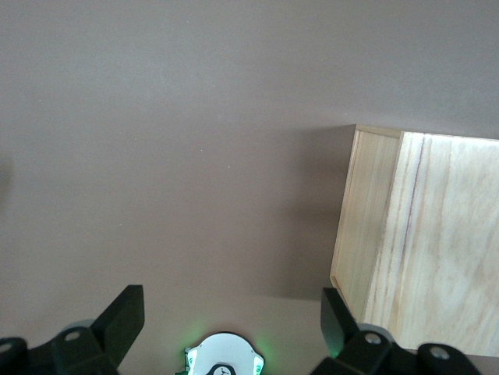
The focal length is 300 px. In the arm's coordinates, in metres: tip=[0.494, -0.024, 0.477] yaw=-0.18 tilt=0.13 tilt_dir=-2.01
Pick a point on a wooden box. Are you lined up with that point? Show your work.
Wooden box: pixel (415, 269)
Where the gripper would land: (254, 171)
Error right in the image ≈ 0.246 m
Error up in the image ≈ -0.121 m
Image right, in the arm's axes = (cos(yaw), sin(yaw)) = (cos(-0.18), sin(-0.18)) = (0.984, -0.179)
Image up, in the arm's axes = (-sin(yaw), cos(yaw)) = (0.179, 0.984)
Move = error right · image right + error up · image up = 0.246 · (0.984, -0.179) + (-0.121) · (0.179, 0.984) = (0.220, -0.163) m
New position = tip + move = (0.494, -0.024) + (0.220, -0.163) = (0.714, -0.187) m
Length of the move = √(0.220² + (-0.163)²) = 0.274 m
Lined up (within 0.02 m)? 0.274 ≥ 0.02, so no
